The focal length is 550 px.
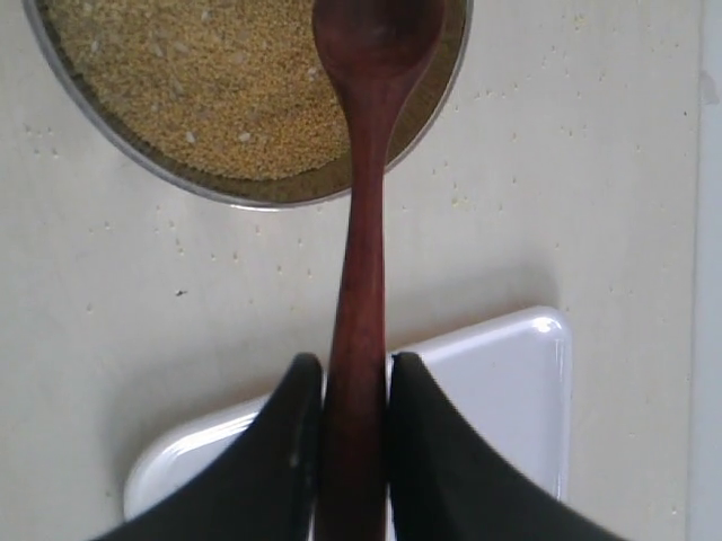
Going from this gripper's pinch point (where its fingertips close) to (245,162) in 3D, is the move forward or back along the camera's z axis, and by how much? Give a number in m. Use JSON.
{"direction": "forward", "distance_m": 0.071}

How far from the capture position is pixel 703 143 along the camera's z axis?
38.0 cm

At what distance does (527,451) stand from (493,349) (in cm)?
8.5

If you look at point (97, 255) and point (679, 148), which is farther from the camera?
point (679, 148)

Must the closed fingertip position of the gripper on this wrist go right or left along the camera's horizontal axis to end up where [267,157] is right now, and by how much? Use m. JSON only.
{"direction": "left", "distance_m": 0.031}

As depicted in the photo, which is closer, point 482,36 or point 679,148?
point 482,36

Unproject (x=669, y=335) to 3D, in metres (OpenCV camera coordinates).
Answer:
(0.230, 0.066, 0.415)

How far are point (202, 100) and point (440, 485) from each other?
0.488 feet

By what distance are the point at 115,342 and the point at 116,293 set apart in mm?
21

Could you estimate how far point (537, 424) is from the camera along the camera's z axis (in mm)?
364

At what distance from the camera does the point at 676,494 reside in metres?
0.47

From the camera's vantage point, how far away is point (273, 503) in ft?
0.22

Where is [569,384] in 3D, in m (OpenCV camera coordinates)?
(0.136, 0.089, 0.361)

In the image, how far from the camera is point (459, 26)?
0.20 meters

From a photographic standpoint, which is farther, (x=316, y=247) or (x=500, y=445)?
(x=500, y=445)

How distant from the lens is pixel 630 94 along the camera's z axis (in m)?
0.34

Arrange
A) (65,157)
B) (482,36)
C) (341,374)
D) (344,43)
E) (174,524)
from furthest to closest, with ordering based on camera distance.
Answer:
(482,36) → (65,157) → (344,43) → (341,374) → (174,524)

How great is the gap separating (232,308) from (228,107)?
0.10 metres

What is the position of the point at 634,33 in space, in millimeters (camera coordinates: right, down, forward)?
(162, -125, 329)

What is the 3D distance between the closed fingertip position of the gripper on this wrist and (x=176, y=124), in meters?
0.11

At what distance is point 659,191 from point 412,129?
0.25 m

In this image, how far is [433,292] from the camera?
0.30 meters

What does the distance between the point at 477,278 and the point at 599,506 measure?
235 millimetres

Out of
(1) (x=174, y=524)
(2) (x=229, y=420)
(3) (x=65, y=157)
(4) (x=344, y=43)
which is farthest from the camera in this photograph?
(2) (x=229, y=420)

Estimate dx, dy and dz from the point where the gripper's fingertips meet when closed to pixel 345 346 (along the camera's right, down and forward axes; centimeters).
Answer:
(-0.2, -1.3, -1.6)

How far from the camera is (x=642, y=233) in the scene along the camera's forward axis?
1.227 feet

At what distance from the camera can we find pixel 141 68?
0.17 meters
